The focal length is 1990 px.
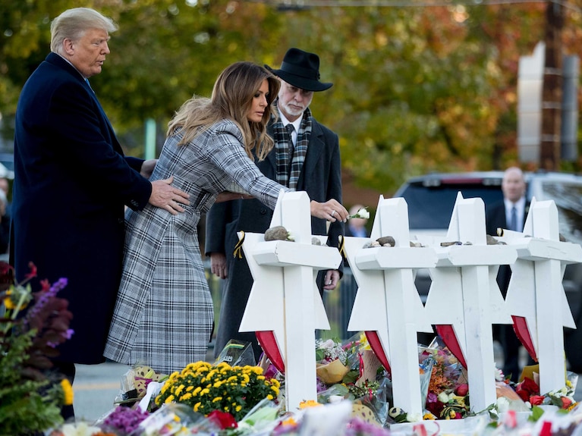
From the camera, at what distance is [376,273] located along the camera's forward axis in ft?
29.2

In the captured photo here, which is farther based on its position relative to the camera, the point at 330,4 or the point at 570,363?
the point at 330,4

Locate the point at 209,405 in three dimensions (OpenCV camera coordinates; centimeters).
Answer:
(-32, 75, 796)

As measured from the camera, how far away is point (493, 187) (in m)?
20.2

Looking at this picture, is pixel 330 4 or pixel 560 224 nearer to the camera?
pixel 560 224

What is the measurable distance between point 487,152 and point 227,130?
43.3 meters

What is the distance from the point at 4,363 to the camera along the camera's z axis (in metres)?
6.34

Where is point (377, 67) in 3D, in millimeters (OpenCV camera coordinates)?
(1748, -3052, 40318)

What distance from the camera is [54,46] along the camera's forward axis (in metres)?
8.93

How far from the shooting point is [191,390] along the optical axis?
802cm

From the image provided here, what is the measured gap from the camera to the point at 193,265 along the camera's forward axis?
30.1 ft

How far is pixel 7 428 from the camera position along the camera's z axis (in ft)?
20.7

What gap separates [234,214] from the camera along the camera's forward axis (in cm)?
1119

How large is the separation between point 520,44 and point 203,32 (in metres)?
14.3

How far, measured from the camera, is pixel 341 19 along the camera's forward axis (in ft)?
127

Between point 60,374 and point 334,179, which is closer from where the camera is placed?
point 60,374

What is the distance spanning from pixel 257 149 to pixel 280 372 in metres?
1.20

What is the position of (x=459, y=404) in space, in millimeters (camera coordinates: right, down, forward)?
(783, 868, 9276)

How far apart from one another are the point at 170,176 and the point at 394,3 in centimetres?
3109

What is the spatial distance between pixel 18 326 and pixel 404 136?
1345 inches

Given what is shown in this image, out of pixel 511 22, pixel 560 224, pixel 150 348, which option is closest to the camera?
pixel 150 348

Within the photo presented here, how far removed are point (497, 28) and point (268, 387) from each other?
40.6 meters

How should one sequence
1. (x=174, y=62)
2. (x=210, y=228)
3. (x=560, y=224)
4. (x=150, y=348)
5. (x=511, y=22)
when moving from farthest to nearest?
(x=511, y=22)
(x=174, y=62)
(x=560, y=224)
(x=210, y=228)
(x=150, y=348)
